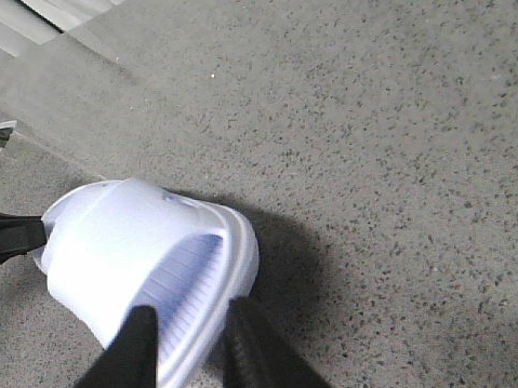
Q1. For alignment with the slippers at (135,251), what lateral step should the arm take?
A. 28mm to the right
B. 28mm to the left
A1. B

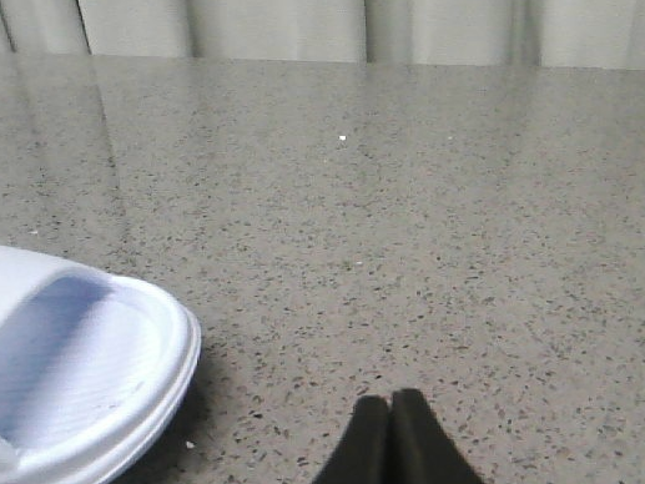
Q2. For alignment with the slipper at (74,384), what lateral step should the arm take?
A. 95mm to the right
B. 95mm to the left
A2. B

